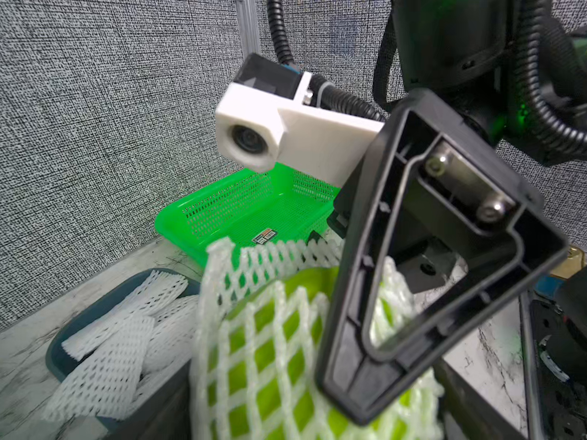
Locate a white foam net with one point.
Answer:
[256, 274]

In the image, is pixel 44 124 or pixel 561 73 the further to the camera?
pixel 44 124

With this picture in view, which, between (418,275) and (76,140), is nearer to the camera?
(418,275)

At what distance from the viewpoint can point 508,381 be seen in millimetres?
297

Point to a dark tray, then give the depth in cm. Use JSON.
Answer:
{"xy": [66, 343], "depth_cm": 29.7}

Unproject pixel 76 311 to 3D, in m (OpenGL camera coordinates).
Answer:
(-0.362, -0.144, -0.440)

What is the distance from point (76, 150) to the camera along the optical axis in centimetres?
47.2

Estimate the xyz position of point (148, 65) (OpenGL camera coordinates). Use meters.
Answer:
(-0.290, 0.291, -0.525)

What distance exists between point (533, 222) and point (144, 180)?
65.6cm

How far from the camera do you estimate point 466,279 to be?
7.1 centimetres

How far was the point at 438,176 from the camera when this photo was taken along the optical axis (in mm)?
76

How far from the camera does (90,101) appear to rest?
0.47 metres

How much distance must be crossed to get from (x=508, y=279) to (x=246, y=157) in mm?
118

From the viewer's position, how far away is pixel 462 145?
0.233 feet

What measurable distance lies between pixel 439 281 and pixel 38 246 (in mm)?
618

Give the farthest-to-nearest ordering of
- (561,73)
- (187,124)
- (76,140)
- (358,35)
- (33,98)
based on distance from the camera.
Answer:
(187,124)
(358,35)
(76,140)
(33,98)
(561,73)

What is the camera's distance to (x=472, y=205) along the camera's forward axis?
7.5 cm

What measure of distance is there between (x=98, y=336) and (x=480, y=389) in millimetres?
464

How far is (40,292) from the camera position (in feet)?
1.55
